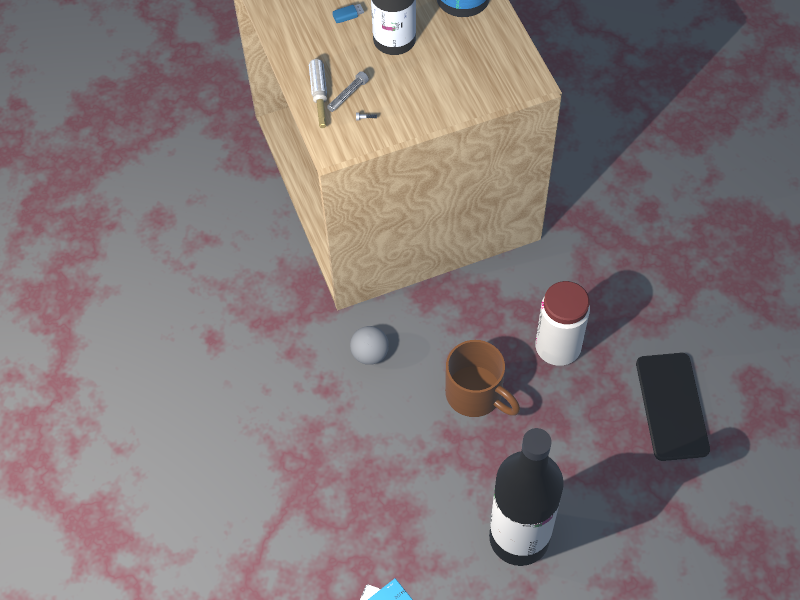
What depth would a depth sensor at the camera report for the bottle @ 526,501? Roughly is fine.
1.4 metres.
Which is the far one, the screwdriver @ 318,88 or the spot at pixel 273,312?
The spot at pixel 273,312.
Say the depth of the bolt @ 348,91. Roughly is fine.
1.5 metres.
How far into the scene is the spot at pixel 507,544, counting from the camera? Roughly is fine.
1.5 metres.
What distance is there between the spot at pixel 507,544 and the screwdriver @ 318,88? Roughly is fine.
0.6 metres.
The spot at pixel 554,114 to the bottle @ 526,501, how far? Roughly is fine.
0.5 metres.
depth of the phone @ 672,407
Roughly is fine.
1.7 metres.
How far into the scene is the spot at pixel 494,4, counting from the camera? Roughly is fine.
1.6 metres.
